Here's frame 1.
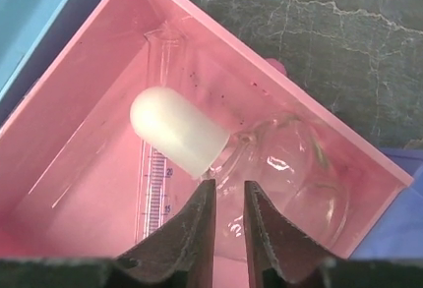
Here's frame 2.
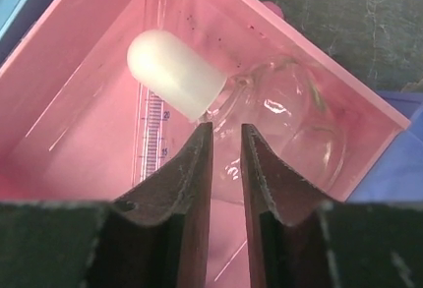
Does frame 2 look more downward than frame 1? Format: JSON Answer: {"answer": "yes"}
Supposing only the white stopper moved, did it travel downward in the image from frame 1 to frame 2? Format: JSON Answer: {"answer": "no"}
